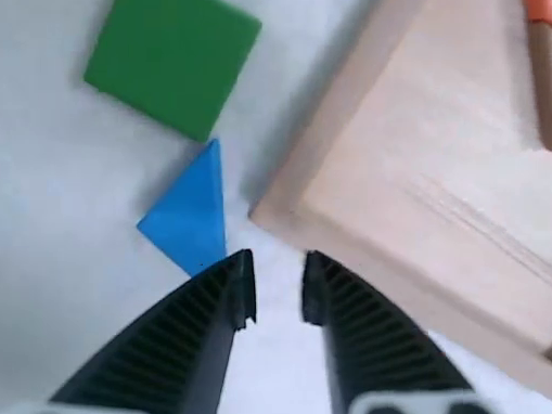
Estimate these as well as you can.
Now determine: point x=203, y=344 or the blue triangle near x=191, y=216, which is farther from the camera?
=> blue triangle near x=191, y=216
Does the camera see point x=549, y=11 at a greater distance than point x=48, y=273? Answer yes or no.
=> No
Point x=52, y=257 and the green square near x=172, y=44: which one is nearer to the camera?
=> green square near x=172, y=44
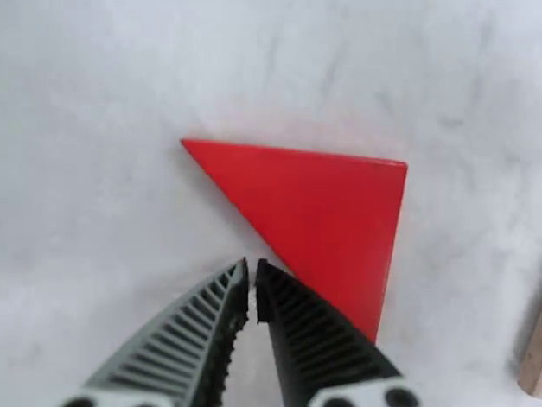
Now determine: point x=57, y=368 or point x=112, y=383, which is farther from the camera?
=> point x=57, y=368
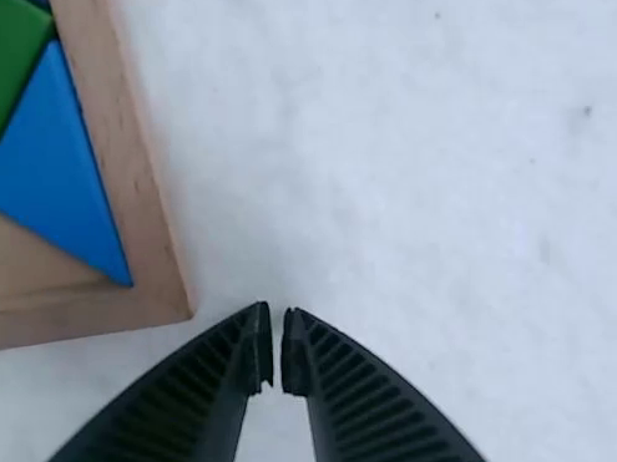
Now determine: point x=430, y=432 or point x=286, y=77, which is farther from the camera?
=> point x=286, y=77
